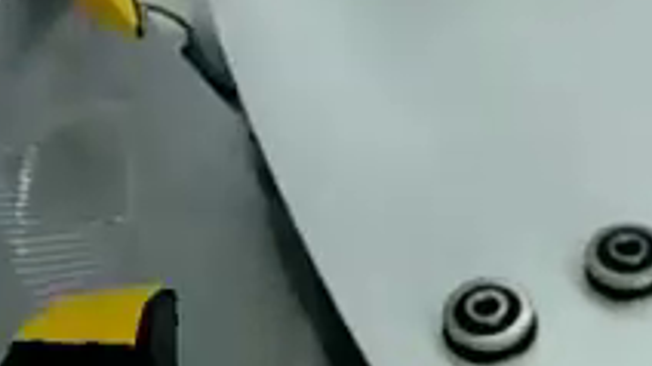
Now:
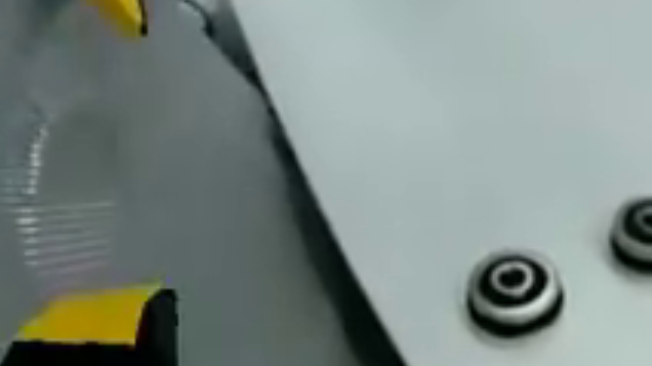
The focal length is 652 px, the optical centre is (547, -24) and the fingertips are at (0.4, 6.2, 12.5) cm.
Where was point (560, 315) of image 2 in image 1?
[535, 342]
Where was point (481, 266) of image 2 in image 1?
[456, 294]
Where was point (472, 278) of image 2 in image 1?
[447, 306]
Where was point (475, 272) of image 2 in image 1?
[450, 300]
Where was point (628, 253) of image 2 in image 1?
[602, 281]
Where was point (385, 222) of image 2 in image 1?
[367, 244]
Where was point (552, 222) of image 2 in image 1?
[527, 250]
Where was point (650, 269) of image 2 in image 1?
[624, 296]
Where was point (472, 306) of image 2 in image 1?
[447, 333]
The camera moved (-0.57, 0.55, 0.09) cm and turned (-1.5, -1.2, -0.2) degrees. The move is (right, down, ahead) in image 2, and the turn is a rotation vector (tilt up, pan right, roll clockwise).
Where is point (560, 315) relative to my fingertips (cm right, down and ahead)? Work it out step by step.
In image 1: (535, 342)
Lens distortion: too large to triangulate
Depth by eye ≈ 26.8 cm
Right of the camera ≈ 0.6 cm
Down from the camera ≈ 15.5 cm
Offset = (right, down, depth) − fingertips = (0.6, 15.5, 26.8) − (0.4, 6.2, 12.5) = (0.2, 9.3, 14.3) cm
Between the fingers? no
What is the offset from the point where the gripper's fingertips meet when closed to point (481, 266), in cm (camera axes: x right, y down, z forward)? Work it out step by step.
In image 1: (456, 294)
Lens distortion: too large to triangulate
Depth by eye ≈ 27.7 cm
Right of the camera ≈ -3.0 cm
Down from the camera ≈ 13.3 cm
Offset = (right, down, depth) − fingertips = (-3.0, 13.3, 27.7) − (0.4, 6.2, 12.5) = (-3.4, 7.1, 15.2) cm
Between the fingers? no
